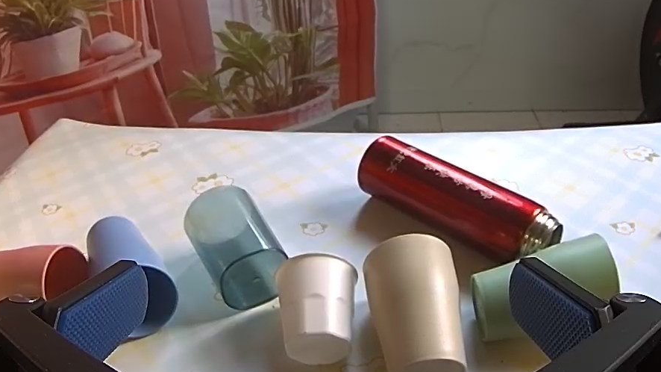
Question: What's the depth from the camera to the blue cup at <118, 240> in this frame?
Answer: It's roughly 47 cm from the lens.

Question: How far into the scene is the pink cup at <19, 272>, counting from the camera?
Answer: Somewhere near 44 cm.

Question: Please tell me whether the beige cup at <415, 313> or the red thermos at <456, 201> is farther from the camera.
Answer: Probably the red thermos.

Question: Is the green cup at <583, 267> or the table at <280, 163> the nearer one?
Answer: Going with the green cup.

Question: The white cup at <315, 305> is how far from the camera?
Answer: Depth: 40 cm.

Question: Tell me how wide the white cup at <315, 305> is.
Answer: Around 6 cm across.

